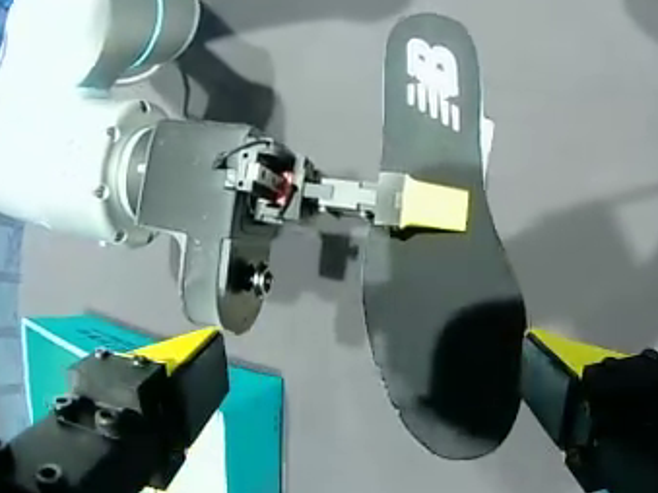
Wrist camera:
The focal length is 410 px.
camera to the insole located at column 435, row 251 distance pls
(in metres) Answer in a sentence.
The insole located at column 435, row 251 has a depth from the camera of 0.215 m.
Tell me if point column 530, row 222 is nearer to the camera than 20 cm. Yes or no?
no
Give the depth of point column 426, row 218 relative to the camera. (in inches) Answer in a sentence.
The estimated depth of point column 426, row 218 from the camera is 8.0 in.
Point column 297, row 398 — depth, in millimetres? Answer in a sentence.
Along the camera's viewing axis, point column 297, row 398 is 481 mm out.
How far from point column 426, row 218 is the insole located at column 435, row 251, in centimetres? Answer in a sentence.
Point column 426, row 218 lies at a distance from the insole located at column 435, row 251 of about 2.2 cm.
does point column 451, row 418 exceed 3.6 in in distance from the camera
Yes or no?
yes
